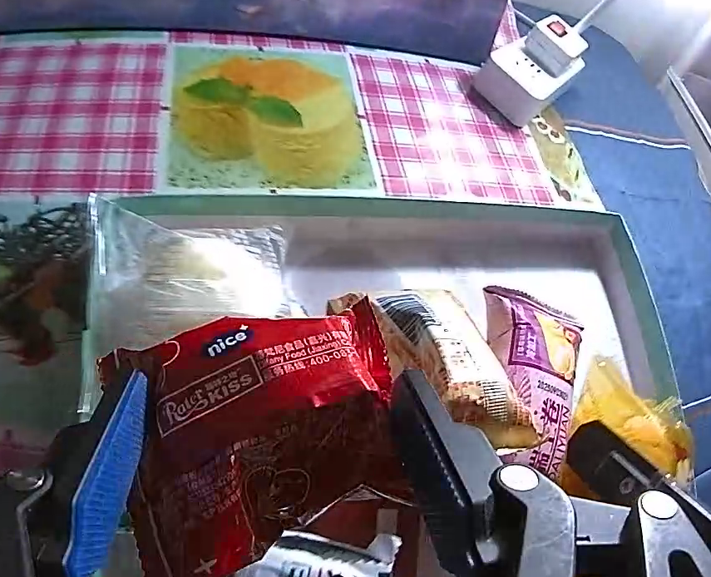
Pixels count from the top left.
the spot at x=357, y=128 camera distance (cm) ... 29.5
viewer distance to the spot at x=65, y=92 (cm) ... 24.8
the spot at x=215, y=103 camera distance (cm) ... 27.4
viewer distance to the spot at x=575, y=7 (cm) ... 45.4
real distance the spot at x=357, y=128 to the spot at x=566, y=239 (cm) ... 14.6
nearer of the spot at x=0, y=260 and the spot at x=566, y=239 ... spot at x=0, y=260
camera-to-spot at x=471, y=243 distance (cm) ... 27.8
